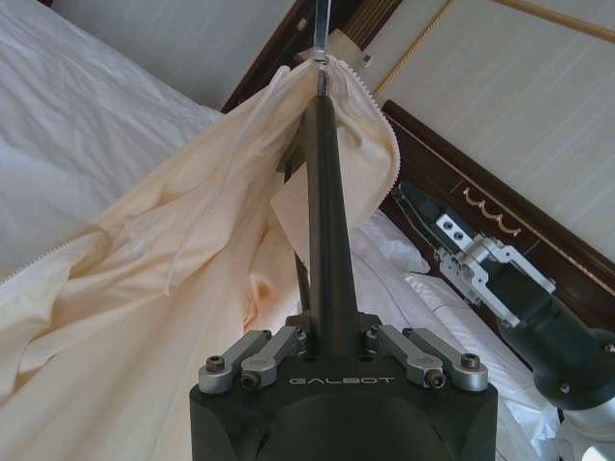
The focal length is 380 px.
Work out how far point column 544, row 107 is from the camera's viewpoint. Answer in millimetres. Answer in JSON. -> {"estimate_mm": 1835}
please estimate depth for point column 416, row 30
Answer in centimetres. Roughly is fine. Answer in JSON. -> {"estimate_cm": 247}
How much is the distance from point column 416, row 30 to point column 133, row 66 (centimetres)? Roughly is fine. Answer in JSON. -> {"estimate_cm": 187}
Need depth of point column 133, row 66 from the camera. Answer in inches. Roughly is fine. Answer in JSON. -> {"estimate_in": 54}
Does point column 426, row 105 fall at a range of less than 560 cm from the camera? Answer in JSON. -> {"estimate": true}
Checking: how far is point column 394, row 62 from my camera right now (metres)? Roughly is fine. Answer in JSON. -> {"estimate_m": 2.52}
